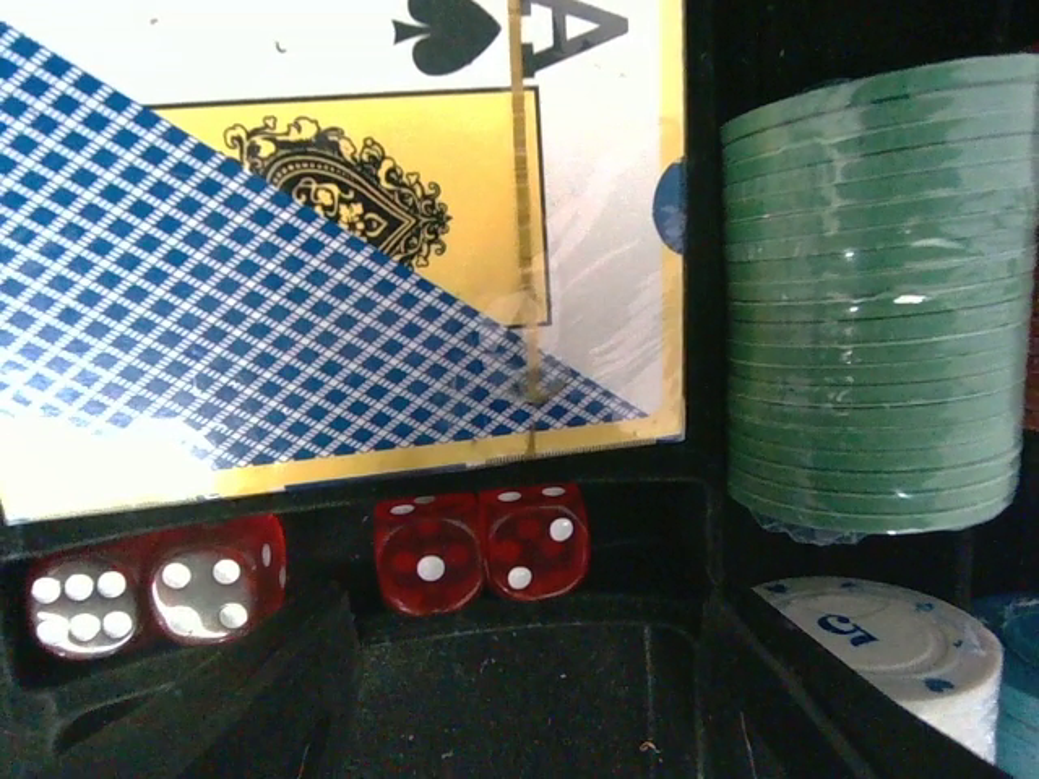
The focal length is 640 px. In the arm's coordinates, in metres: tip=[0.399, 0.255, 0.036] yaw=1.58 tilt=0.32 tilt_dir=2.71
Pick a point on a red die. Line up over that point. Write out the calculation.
Red die: at (427, 536)
Spot straight below the gripper: (523, 598)
Offset right in the image ≈ -0.014 m
Offset up in the image ≈ 0.010 m
Image right, in the arm's axes = (cos(yaw), sin(yaw)) = (cos(1.58), sin(1.58)) = (-0.009, 1.000)
Image up, in the arm's axes = (-sin(yaw), cos(yaw)) = (-1.000, -0.009)
Move = offset right × image right + offset up × image up = -0.014 × (-0.009, 1.000) + 0.010 × (-1.000, -0.009) = (-0.010, -0.014) m
Goal = tip + move = (0.399, 0.255) + (-0.010, -0.014) = (0.389, 0.241) m
Length of the move = √((-0.010)² + (-0.014)²) = 0.017 m
Already lined up (within 0.02 m)? 0.017 < 0.02, so yes
